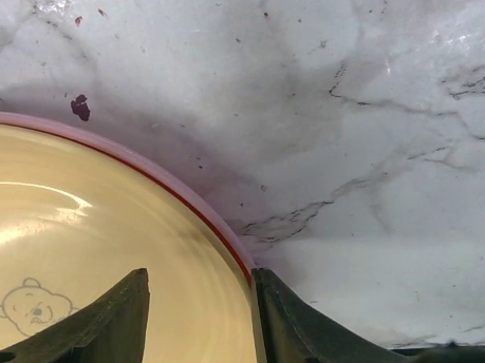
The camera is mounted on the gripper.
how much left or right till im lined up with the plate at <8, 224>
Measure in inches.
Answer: Just about 3.2 inches left.
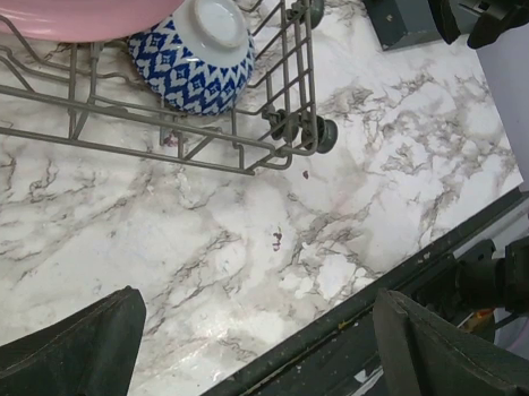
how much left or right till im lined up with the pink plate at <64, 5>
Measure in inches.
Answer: Just about 5.5 inches left.
